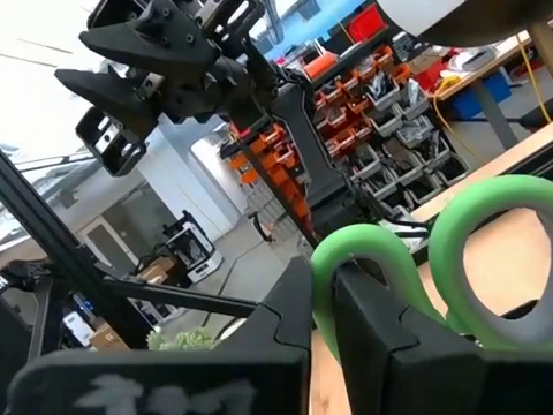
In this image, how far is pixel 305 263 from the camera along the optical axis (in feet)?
0.33

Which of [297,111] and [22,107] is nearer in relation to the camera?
[297,111]

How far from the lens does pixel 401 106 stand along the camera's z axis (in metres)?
1.94

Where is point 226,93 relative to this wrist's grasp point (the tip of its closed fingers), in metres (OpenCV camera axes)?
(-0.057, -0.120, 0.223)

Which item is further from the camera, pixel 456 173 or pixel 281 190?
pixel 281 190

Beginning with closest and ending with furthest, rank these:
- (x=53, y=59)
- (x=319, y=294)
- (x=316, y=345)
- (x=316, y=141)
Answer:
(x=319, y=294), (x=316, y=345), (x=316, y=141), (x=53, y=59)

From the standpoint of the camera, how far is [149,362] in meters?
0.04

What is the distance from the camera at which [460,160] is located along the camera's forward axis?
1.99 m

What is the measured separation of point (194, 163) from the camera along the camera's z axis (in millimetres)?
5400

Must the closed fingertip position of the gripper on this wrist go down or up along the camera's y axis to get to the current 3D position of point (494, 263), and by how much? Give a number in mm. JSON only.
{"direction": "down", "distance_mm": 43}

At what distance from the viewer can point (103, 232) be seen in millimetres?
5119

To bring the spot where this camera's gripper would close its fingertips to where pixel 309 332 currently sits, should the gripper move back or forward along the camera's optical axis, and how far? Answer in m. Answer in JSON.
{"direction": "back", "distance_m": 0.045}

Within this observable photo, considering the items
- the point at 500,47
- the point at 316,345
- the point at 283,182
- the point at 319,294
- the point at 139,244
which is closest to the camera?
the point at 319,294

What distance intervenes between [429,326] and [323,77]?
206.2 centimetres

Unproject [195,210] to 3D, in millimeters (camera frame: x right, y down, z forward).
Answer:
(-1161, 41, 5392)

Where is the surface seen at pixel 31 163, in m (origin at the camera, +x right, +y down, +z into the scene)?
(-2.833, -0.514, 4.356)

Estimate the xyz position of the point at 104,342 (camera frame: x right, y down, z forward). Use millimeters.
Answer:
(-2020, 1589, 4395)

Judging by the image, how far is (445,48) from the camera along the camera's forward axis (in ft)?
7.32

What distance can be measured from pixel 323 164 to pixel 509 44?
1.84 meters

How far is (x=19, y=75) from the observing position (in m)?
3.47

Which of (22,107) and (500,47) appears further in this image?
(22,107)

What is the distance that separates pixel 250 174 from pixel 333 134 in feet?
2.45

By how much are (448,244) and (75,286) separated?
1.868 feet

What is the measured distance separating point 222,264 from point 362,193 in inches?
190.78

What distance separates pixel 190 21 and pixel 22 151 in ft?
16.07

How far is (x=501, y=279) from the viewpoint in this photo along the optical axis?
0.38 metres

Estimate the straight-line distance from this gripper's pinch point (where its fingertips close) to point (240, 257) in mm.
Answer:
5064
